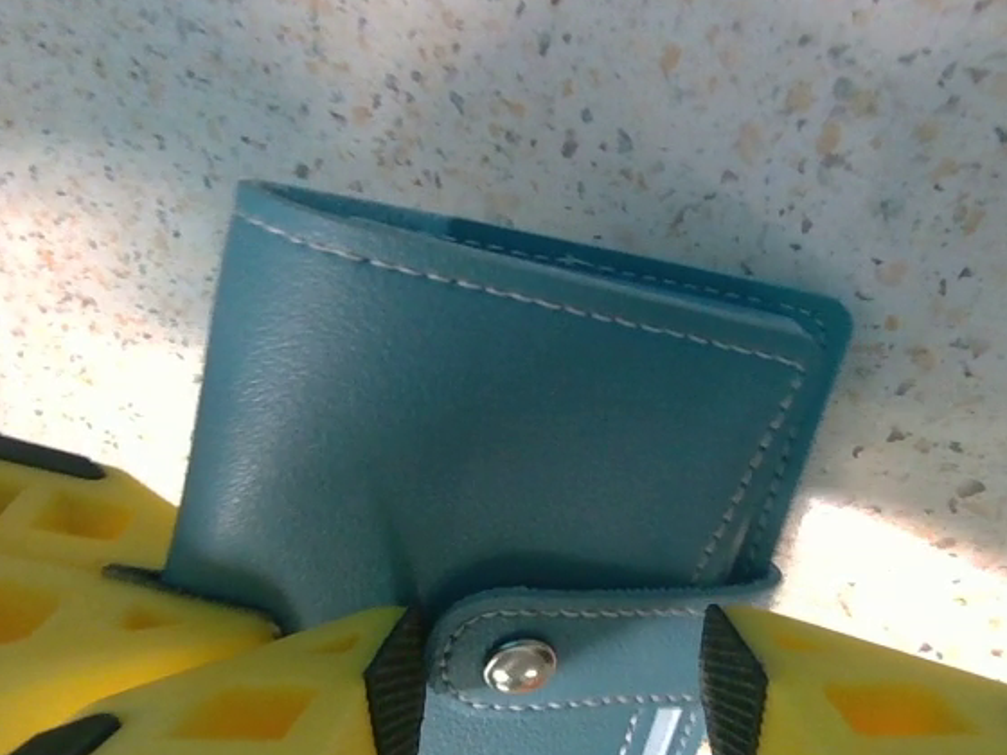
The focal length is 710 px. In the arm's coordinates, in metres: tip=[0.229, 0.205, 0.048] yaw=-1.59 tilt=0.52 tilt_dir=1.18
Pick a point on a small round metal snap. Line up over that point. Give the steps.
Small round metal snap: pixel (518, 667)
Going straight down, the gripper lands at: (563, 640)
Offset right in the image ≈ -0.004 m
Offset up in the image ≈ -0.003 m
Image right, in the arm's axes = (cos(yaw), sin(yaw)) = (cos(-1.59), sin(-1.59)) = (-0.019, -1.000)
Image up, in the arm's axes = (-sin(yaw), cos(yaw)) = (1.000, -0.019)
Move = offset right · image right + offset up · image up = -0.004 · (-0.019, -1.000) + (-0.003) · (1.000, -0.019) = (-0.003, 0.004) m
New position = tip + move = (0.229, 0.205) + (-0.003, 0.004) = (0.226, 0.209) m
Length of the move = √((-0.003)² + 0.004²) = 0.005 m
Lined up before the move (within 0.02 m)? 0.005 < 0.02, so yes
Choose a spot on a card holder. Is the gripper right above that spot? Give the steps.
Card holder: pixel (515, 408)
Going straight down, the gripper lands at: (563, 640)
Offset right in the image ≈ -0.004 m
Offset up in the image ≈ 0.033 m
Image right, in the arm's axes = (cos(yaw), sin(yaw)) = (cos(-1.59), sin(-1.59)) = (-0.019, -1.000)
Image up, in the arm's axes = (-sin(yaw), cos(yaw)) = (1.000, -0.019)
Move = offset right · image right + offset up · image up = -0.004 · (-0.019, -1.000) + 0.033 · (1.000, -0.019) = (0.033, 0.003) m
New position = tip + move = (0.229, 0.205) + (0.033, 0.003) = (0.262, 0.208) m
Length of the move = √(0.033² + 0.003²) = 0.033 m
Lined up (within 0.02 m)? 0.033 ≥ 0.02, so no
